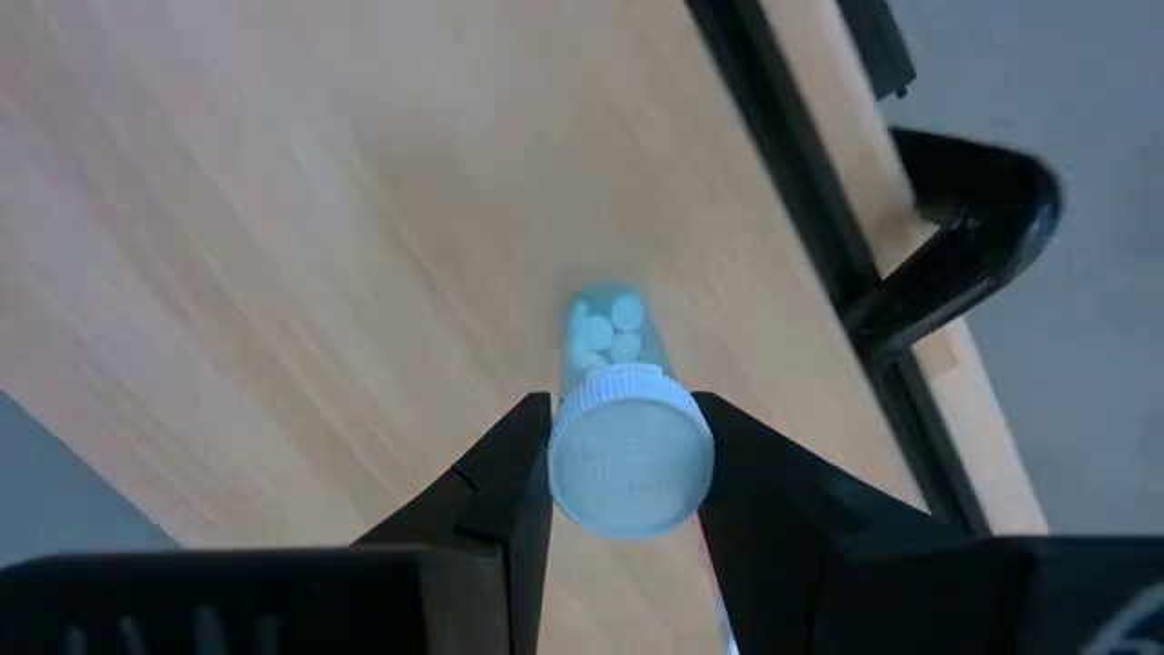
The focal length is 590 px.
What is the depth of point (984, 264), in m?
0.16
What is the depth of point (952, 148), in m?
0.19
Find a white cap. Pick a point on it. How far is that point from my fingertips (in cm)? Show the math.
Where the fingertips would meet: at (635, 423), depth ≈ 10.9 cm
White cap: at (632, 446), depth ≈ 8.7 cm
Forward = object depth - fingertip depth = 8.7 - 10.9 = -2.2 cm
Right of the fingertips ≈ -0.3 cm
Down from the fingertips ≈ 0.0 cm
Distance = sqrt(forward^2 + right^2 + down^2) = sqrt((-2.2)^2 + (-0.3)^2 + 0.0^2) = 2.2 cm
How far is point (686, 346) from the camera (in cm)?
15.7
